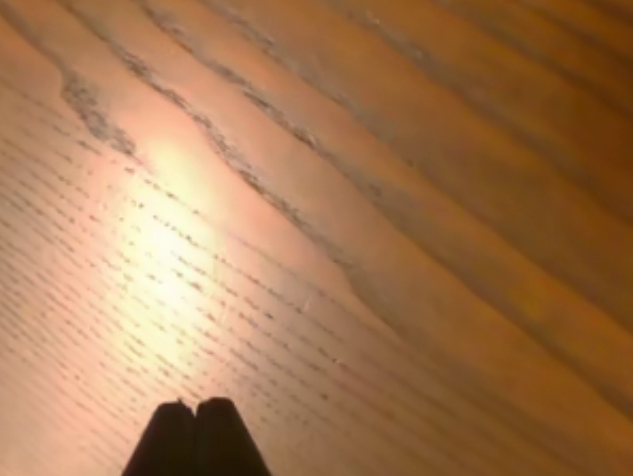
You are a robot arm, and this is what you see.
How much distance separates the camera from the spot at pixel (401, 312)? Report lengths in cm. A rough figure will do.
About 17 cm.
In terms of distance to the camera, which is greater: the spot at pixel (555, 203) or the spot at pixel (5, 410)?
The farther one is the spot at pixel (5, 410).
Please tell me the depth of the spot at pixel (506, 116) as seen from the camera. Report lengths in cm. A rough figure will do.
About 15 cm from the camera.
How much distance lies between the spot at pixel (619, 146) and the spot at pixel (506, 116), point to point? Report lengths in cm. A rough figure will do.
Just about 2 cm.
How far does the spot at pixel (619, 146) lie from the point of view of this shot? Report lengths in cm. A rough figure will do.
About 15 cm from the camera.
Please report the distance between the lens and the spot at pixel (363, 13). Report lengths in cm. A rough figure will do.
15 cm, roughly.
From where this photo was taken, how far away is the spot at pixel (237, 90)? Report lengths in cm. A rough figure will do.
About 17 cm.
